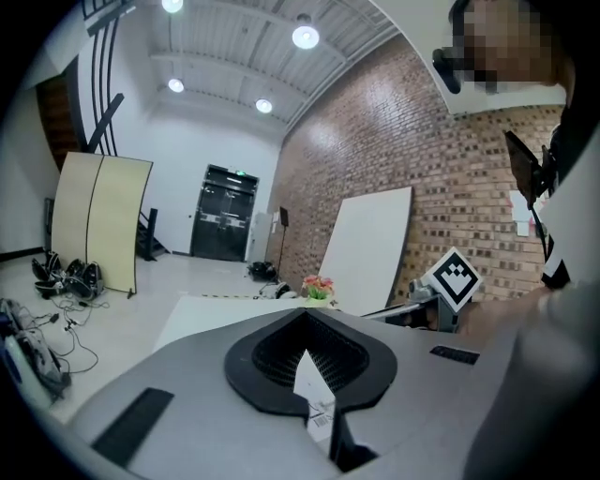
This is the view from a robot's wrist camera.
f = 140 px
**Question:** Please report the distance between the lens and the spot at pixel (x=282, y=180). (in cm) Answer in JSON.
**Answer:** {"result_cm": 431.1}

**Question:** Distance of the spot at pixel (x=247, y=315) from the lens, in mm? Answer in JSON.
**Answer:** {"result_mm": 549}

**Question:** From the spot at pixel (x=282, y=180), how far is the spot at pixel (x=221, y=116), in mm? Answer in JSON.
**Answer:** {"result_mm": 3731}

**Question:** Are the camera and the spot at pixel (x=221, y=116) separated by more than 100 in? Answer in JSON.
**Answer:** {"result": true}

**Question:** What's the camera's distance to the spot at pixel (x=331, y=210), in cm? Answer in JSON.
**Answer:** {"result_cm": 208.2}

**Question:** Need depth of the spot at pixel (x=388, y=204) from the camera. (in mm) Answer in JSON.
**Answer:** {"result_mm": 1213}

